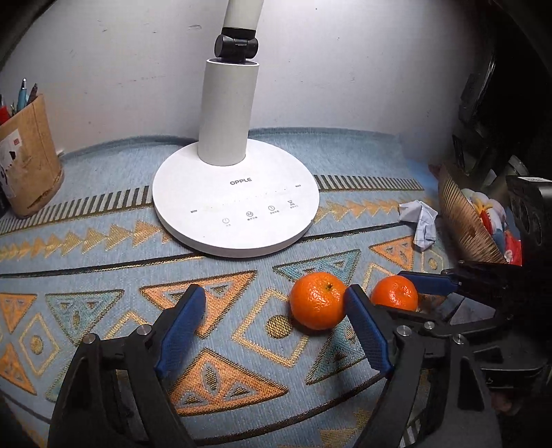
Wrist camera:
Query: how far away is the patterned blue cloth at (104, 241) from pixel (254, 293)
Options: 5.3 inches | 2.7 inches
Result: 5.3 inches
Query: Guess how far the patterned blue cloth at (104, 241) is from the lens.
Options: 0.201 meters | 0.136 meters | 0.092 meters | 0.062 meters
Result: 0.136 meters
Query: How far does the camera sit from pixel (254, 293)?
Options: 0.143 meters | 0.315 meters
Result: 0.143 meters
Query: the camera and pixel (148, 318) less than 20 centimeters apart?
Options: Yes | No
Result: Yes
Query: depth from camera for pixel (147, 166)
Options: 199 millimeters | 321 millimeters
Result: 199 millimeters
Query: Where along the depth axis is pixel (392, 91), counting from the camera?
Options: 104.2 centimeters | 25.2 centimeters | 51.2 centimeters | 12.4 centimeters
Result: 25.2 centimeters
